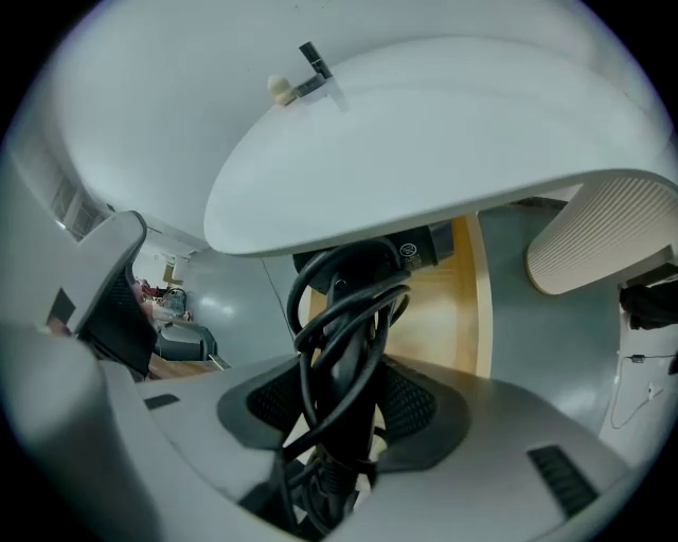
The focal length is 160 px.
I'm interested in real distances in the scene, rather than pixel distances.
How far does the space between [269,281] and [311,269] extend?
1558 millimetres

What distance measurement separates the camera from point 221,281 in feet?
6.395

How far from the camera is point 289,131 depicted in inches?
5.00

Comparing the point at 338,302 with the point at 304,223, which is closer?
the point at 304,223

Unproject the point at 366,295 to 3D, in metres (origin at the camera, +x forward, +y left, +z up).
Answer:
(0.094, -0.015, -0.014)

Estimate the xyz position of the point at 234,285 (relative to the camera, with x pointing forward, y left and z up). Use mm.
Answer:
(1765, 1313, -166)

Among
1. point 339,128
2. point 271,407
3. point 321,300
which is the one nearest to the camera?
point 271,407

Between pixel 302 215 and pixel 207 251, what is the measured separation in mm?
3487

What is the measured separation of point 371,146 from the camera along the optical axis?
0.213 feet

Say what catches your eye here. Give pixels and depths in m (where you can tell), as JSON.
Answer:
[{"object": "white table", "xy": [424, 139], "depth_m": 0.052}, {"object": "wooden drawer", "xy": [466, 319]}, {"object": "cord", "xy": [308, 308]}]

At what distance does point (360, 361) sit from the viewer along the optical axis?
0.292 feet

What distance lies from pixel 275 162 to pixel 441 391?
0.591 ft

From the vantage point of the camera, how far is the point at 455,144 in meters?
0.045

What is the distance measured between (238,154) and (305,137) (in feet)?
0.686

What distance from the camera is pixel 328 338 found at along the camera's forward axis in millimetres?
96

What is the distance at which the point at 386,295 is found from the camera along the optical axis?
0.324 feet

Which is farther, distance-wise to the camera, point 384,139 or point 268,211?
point 268,211

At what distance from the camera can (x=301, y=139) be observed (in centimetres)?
10.6
